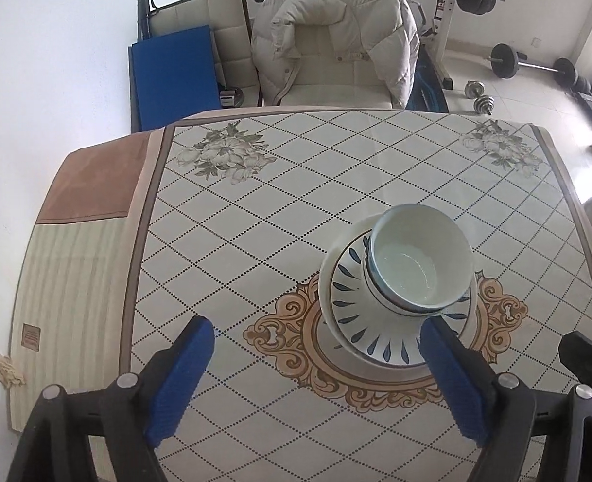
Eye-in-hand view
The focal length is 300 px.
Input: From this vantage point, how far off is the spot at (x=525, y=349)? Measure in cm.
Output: 31.5 centimetres
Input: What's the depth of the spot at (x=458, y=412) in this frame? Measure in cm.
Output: 7.8 centimetres
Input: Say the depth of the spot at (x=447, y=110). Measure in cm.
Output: 132.4 centimetres
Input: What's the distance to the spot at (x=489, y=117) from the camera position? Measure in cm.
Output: 150.0 centimetres
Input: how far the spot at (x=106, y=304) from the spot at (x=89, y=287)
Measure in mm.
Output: 58 millimetres
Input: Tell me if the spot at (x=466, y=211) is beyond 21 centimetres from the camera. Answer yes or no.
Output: yes
